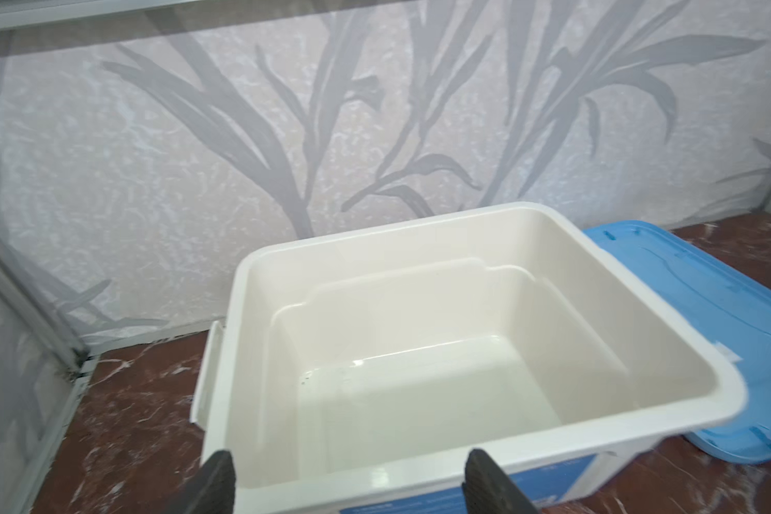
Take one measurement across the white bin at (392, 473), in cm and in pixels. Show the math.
Physical size ≈ 35.0 cm
Edges: (195, 422), (681, 315)
Size in pixels = √((681 - 195)² + (422 - 315)²) = 498 px
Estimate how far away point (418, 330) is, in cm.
43.8
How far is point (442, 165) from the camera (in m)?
0.497
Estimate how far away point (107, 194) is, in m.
0.435
